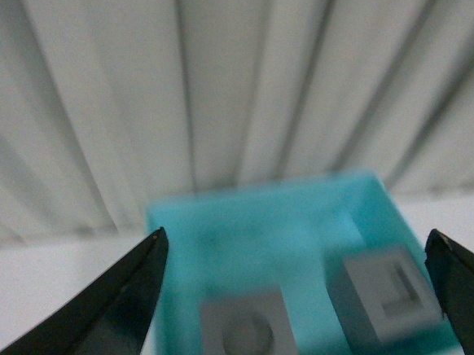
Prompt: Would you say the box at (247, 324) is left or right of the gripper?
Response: That's left.

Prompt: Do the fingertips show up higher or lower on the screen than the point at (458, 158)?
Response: The fingertips are lower in the picture.

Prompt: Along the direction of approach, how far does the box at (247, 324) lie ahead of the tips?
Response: Around 126 millimeters forward.

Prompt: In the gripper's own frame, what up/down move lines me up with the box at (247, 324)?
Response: Move 236 millimeters down.

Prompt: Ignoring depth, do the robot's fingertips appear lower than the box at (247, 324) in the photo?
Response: No.

